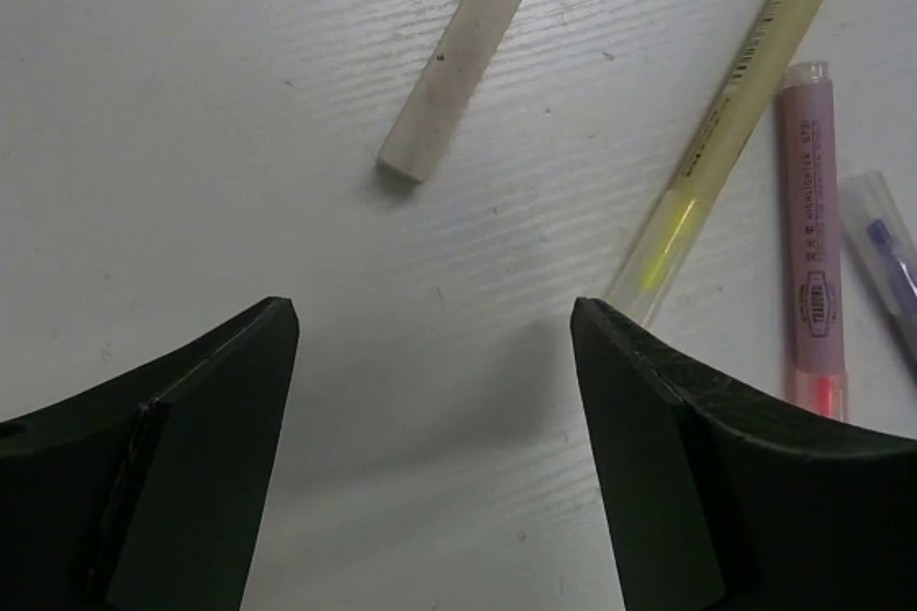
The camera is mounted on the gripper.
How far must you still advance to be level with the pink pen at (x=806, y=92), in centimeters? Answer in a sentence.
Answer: The approach-axis offset between the TCP and the pink pen at (x=806, y=92) is 5.0 cm.
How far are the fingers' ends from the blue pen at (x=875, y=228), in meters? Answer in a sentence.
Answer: Right now, the blue pen at (x=875, y=228) is 0.121 m from the gripper tips.
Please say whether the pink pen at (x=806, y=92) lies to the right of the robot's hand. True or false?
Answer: true
